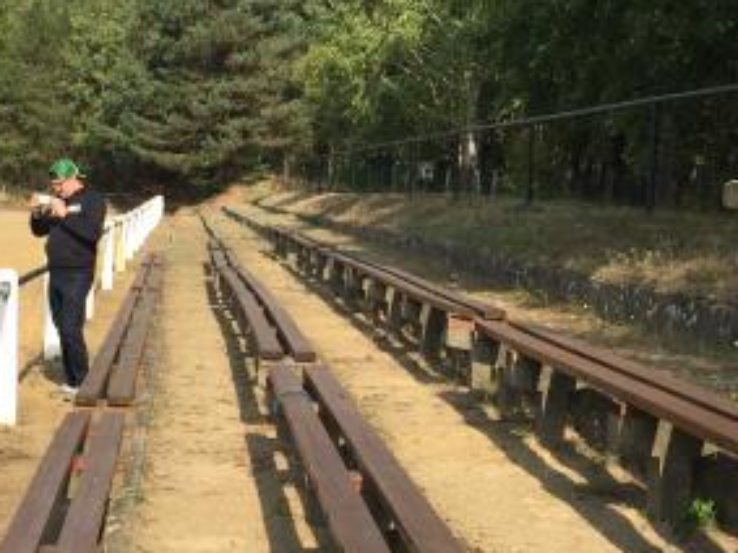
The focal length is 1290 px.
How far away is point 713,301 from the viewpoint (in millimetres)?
10076

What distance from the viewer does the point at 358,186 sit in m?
37.2

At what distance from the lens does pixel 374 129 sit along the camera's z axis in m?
48.6

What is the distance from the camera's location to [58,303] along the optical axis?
915 cm

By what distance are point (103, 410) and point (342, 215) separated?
26136mm

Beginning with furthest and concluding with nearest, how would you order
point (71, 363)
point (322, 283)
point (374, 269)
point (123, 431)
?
point (322, 283)
point (374, 269)
point (71, 363)
point (123, 431)

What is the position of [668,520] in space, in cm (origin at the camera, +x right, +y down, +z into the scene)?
(131, 107, 571)

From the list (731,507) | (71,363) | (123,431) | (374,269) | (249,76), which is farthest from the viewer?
(249,76)

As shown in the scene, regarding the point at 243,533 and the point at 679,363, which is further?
the point at 679,363

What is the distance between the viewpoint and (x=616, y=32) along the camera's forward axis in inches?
695

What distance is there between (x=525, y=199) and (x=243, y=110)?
39.7m

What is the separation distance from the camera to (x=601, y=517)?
19.3 ft

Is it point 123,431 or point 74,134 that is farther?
point 74,134

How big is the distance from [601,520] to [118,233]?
15.5 m

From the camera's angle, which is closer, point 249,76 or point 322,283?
point 322,283

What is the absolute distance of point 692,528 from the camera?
5.68 m

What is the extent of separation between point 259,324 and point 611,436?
4.24m

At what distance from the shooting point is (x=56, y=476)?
520 centimetres

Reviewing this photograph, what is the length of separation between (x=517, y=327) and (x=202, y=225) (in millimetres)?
36720

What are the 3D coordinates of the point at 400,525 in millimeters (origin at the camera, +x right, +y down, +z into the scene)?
(103, 821, 4241)

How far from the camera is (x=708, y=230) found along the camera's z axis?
1271 centimetres

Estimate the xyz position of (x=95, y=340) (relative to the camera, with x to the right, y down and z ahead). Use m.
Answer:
(-2.63, 0.61, 12.23)

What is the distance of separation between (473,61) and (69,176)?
77.4ft
